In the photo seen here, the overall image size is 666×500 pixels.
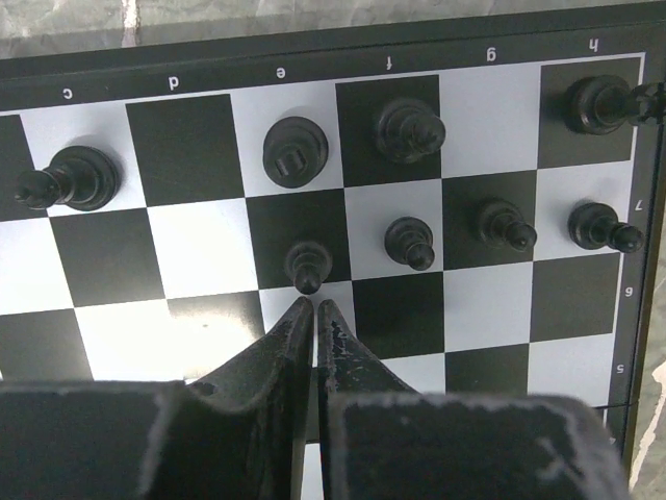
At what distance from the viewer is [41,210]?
0.467 ft

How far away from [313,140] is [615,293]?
0.121 m

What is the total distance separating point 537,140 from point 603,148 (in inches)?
0.89

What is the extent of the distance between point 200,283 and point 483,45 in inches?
4.60

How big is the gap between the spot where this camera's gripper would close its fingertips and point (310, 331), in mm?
15

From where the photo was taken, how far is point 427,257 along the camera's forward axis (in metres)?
0.130

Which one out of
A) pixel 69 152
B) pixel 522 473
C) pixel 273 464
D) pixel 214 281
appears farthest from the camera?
pixel 214 281

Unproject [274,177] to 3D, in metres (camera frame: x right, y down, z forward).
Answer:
(-0.017, -0.021, 0.134)

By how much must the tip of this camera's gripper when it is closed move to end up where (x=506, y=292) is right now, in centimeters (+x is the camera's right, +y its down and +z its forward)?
(6.7, -0.4, 0.8)

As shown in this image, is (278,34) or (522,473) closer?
(522,473)

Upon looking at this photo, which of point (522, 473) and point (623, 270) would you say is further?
point (623, 270)

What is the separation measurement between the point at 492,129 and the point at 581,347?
0.088m

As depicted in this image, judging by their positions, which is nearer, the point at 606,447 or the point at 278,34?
the point at 606,447

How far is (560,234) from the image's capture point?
0.153 m

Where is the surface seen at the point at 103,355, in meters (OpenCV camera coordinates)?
(-0.081, 0.037, 0.158)

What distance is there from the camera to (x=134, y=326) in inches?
6.10

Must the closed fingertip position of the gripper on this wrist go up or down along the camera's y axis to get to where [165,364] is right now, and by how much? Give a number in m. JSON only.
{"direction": "down", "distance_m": 0.022}

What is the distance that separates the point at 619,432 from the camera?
178 mm

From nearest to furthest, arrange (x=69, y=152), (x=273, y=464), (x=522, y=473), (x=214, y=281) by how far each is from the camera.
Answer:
(x=522, y=473)
(x=273, y=464)
(x=69, y=152)
(x=214, y=281)

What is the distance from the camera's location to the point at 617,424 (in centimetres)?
17.7

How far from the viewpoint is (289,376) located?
0.087 metres

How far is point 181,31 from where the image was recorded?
5.69 inches

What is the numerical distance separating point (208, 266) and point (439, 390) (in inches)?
3.76

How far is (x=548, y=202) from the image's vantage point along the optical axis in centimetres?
14.9

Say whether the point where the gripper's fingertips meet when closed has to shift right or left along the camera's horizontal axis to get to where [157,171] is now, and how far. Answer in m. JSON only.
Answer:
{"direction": "left", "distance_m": 0.049}

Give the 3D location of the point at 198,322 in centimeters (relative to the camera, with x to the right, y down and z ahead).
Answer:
(-4.7, 2.5, 15.6)

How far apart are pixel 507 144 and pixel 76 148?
0.433ft
